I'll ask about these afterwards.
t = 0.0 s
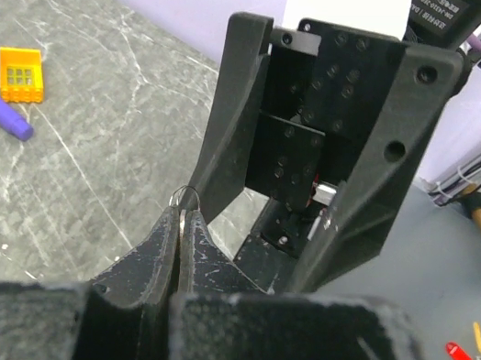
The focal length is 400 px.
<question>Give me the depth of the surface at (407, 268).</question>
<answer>Approx. 0.721 meters.</answer>
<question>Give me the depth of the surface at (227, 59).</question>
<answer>Approx. 0.197 meters.</answer>
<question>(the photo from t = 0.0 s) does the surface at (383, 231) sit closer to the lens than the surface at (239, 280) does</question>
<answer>No.</answer>
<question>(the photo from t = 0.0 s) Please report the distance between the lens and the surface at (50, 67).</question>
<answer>Approx. 0.681 meters.</answer>
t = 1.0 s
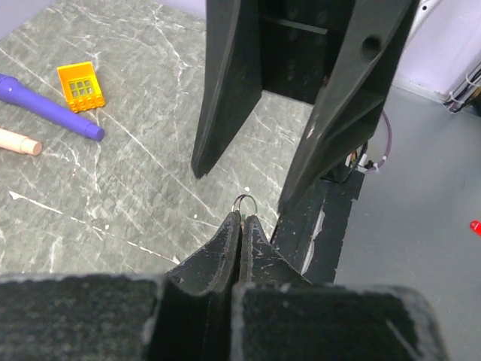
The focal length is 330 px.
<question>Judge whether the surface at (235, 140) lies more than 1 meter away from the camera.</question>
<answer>No.</answer>
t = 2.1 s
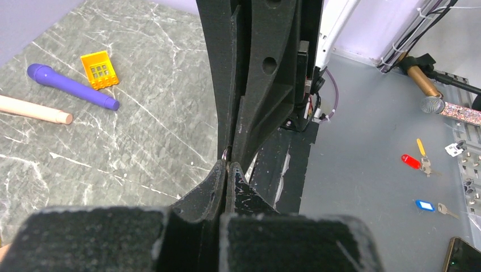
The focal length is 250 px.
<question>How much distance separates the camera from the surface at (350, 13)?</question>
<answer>Approx. 0.464 meters.</answer>
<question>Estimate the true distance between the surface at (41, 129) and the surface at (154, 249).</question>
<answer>Approx. 0.680 meters.</answer>
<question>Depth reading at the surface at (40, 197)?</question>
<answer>Approx. 0.480 meters.</answer>
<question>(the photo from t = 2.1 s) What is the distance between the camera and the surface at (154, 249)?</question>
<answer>Approx. 0.037 meters.</answer>
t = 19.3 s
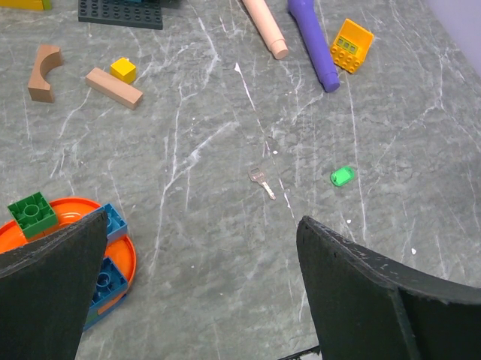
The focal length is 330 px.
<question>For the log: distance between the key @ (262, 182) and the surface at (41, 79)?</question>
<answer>Approx. 0.312 meters.</answer>
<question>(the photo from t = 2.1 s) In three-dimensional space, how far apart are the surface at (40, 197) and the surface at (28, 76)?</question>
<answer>Approx. 0.343 meters.</answer>
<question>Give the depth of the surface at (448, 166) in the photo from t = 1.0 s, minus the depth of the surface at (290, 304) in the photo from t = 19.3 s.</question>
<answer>0.282 meters.</answer>
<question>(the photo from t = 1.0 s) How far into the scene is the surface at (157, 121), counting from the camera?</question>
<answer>Approx. 0.661 meters.</answer>
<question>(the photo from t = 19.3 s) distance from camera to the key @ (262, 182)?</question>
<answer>Approx. 0.450 meters.</answer>
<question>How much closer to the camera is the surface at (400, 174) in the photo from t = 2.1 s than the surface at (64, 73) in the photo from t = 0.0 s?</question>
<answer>0.096 meters.</answer>
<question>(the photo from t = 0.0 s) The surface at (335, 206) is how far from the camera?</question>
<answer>Approx. 0.166 meters.</answer>
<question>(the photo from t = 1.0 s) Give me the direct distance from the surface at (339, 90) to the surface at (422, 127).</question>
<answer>Approx. 0.703 meters.</answer>
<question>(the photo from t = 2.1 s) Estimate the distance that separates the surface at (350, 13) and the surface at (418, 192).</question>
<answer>Approx. 0.440 meters.</answer>
